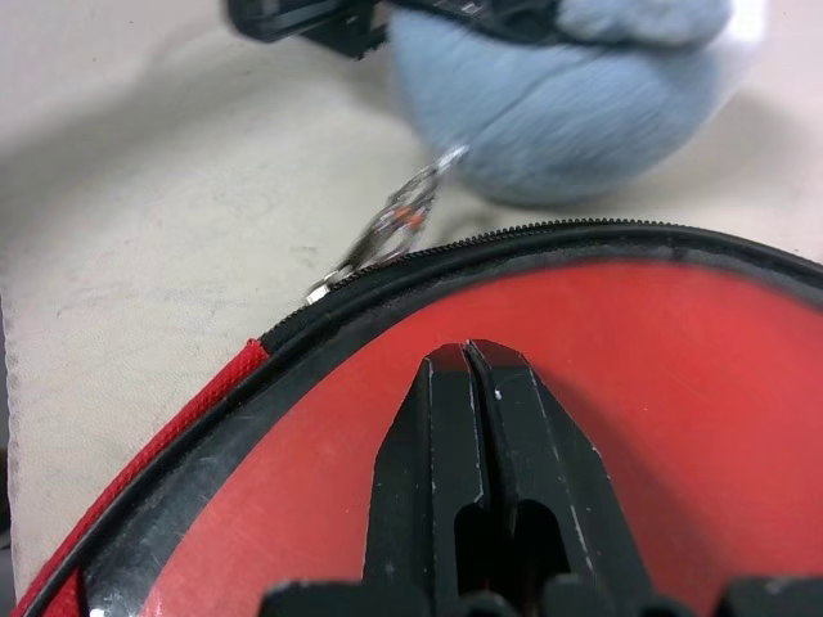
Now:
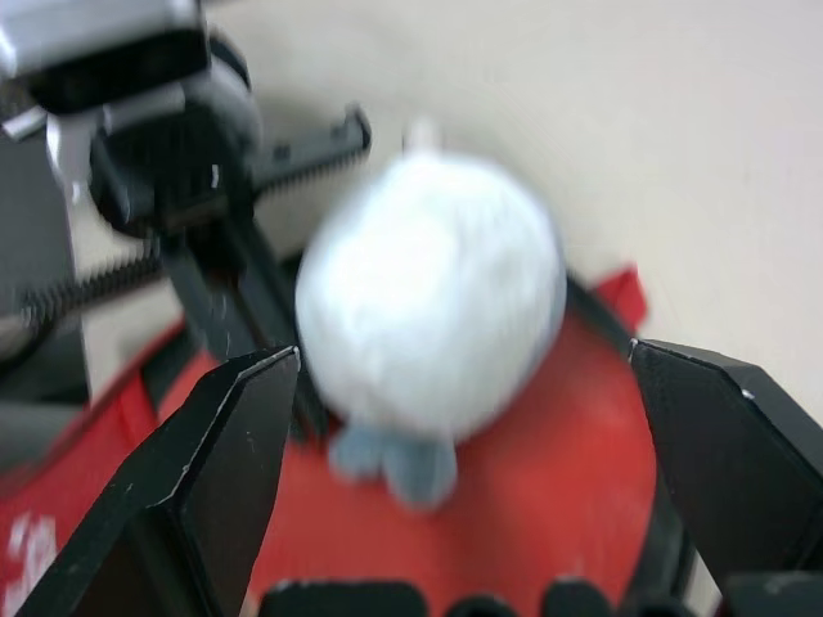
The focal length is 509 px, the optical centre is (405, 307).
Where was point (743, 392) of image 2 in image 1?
on the gripper
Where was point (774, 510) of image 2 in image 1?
on the gripper
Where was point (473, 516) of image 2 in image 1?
out of view
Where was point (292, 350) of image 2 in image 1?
on the gripper
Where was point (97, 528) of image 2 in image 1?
on the gripper
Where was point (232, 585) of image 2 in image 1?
on the gripper
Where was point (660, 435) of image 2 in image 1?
on the gripper
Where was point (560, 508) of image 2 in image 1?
out of view
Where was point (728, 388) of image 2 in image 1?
on the gripper
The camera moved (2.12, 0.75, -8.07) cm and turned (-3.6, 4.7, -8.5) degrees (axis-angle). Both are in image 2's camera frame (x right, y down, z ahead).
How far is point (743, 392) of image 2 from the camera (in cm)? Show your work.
In image 1: it moves with the camera, so can't triangulate
Depth ≈ 7.0 cm
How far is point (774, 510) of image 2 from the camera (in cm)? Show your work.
In image 1: it moves with the camera, so can't triangulate
Depth ≈ 6.3 cm
